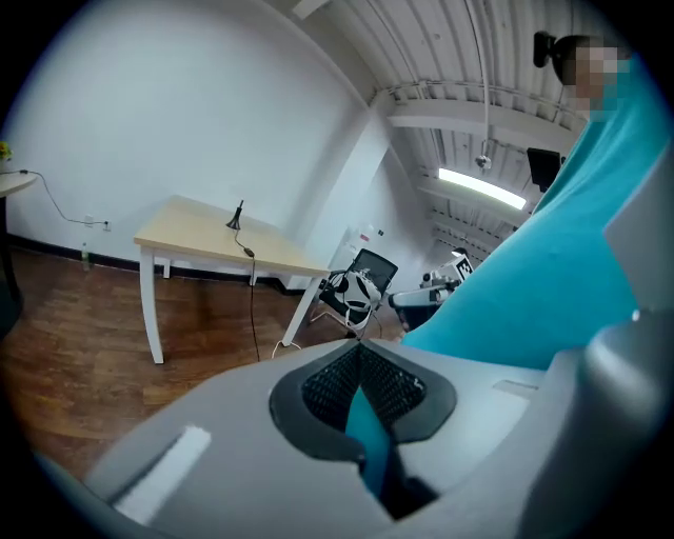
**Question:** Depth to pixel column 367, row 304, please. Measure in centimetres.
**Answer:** 128.4 cm

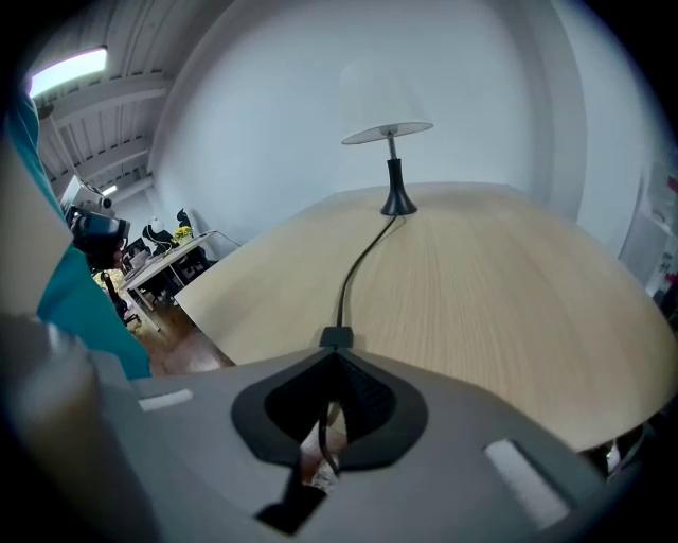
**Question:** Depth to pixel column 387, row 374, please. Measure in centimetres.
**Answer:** 7.0 cm

